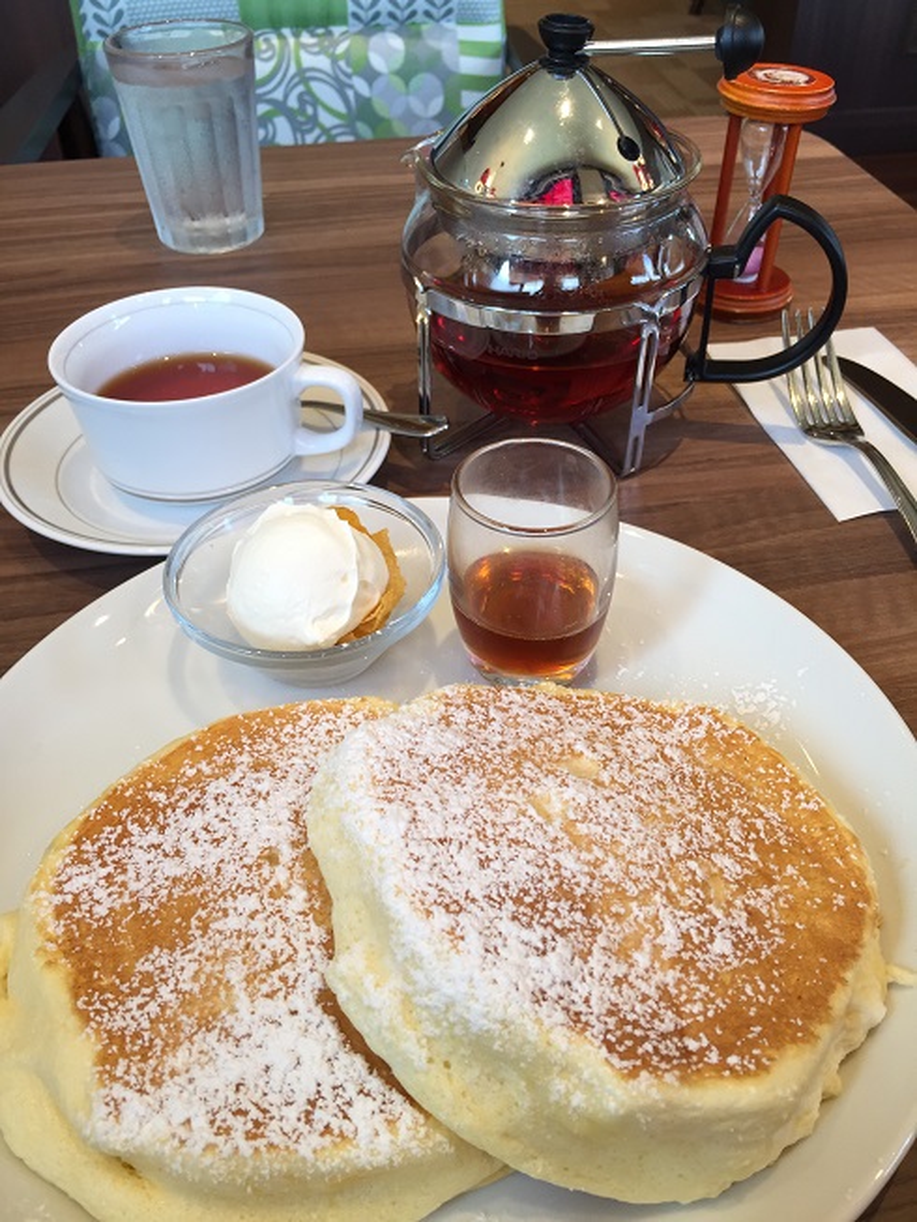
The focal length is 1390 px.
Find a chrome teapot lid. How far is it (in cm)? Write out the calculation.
Position in the image: (562, 135)
Edge pixels: (442, 133), (697, 150)
Apparent span = √((697 - 442)² + (150 - 133)²) = 256 px
Real span ≈ 9.2 cm
Depth = focal length × real span / apparent span = 1390 × 9.2 / 256 = 50.0 cm
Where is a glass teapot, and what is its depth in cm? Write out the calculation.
Position in the image: (575, 242)
Edge pixels: (433, 137), (770, 377)
Apparent span = √((770 - 433)² + (377 - 137)²) = 414 px
Real span ≈ 15.1 cm
Depth = focal length × real span / apparent span = 1390 × 15.1 / 414 = 50.7 cm
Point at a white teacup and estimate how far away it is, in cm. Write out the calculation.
Position in the image: (203, 420)
Edge pixels: (53, 375), (360, 412)
Apparent span = √((360 - 53)² + (412 - 375)²) = 309 px
Real span ≈ 11.5 cm
Depth = focal length × real span / apparent span = 1390 × 11.5 / 309 = 51.7 cm
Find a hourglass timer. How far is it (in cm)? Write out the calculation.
Position in the image: (764, 174)
Edge pixels: (738, 320), (779, 64)
Apparent span = √((779 - 738)² + (320 - 64)²) = 259 px
Real span ≈ 11.7 cm
Depth = focal length × real span / apparent span = 1390 × 11.7 / 259 = 62.8 cm
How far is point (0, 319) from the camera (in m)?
0.64
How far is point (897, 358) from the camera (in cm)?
60.6
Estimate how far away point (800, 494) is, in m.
0.54
